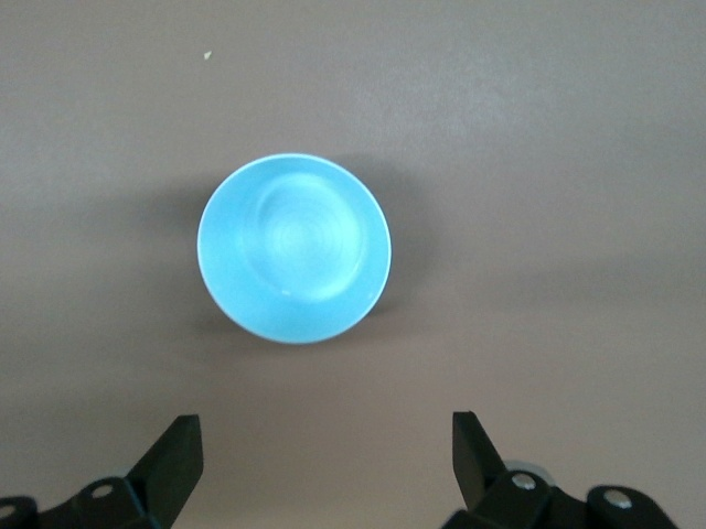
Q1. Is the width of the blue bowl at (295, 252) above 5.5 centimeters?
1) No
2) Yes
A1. 2) Yes

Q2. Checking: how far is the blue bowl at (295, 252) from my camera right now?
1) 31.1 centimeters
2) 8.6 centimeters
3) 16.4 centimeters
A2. 1) 31.1 centimeters

